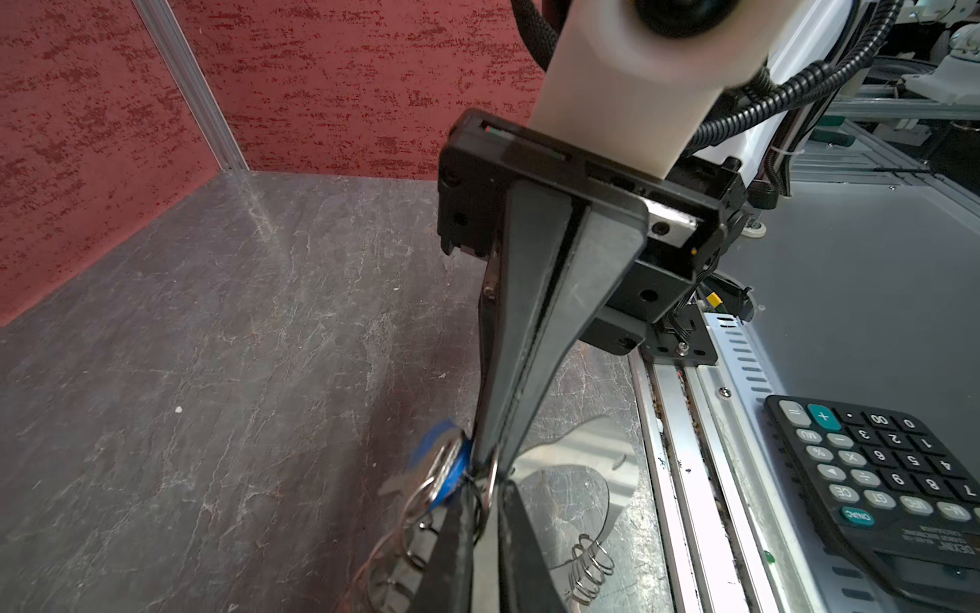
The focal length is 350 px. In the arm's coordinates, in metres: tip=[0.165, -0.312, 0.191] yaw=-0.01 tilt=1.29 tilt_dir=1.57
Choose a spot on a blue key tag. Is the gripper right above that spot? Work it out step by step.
Blue key tag: pixel (450, 467)
Going straight down, the gripper lands at: (487, 498)
Gap right in the picture ≈ -0.010 m
Gap up in the picture ≈ 0.006 m
Picture right, in the arm's axes = (cos(yaw), sin(yaw)) = (cos(-0.01), sin(-0.01)) = (1.000, -0.010)
Picture up, in the arm's axes = (-sin(yaw), cos(yaw)) = (0.010, 1.000)
Move = gap right × picture right + gap up × picture up = -0.010 × (1.000, -0.010) + 0.006 × (0.010, 1.000) = (-0.010, 0.006) m
Goal = tip + move = (0.165, -0.312) + (-0.010, 0.006) = (0.155, -0.306) m
Distance to move = √((-0.010)² + 0.006²) = 0.012 m
Lined up (within 0.02 m)? 0.012 < 0.02, so yes
